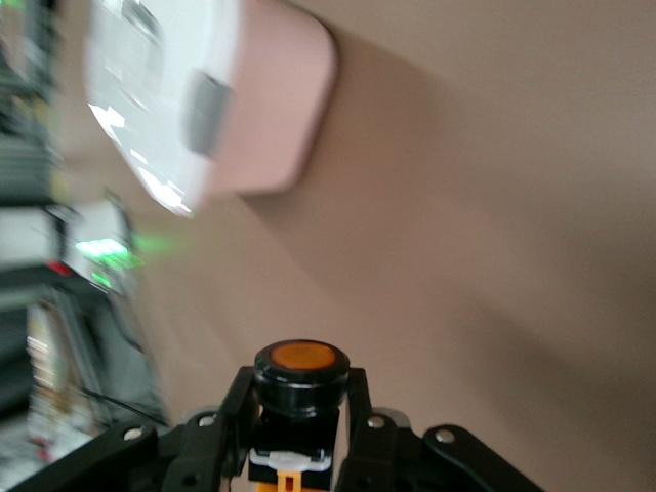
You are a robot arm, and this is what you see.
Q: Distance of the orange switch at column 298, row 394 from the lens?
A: Approximately 0.133 m.
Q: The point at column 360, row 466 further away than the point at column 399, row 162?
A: Nope.
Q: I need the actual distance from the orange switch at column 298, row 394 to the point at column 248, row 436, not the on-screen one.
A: Approximately 0.026 m.
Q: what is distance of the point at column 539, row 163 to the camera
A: Approximately 0.289 m.
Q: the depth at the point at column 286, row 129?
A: Approximately 0.394 m.
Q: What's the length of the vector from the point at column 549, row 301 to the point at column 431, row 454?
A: Approximately 0.230 m.
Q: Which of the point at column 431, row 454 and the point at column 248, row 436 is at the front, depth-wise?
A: The point at column 431, row 454.
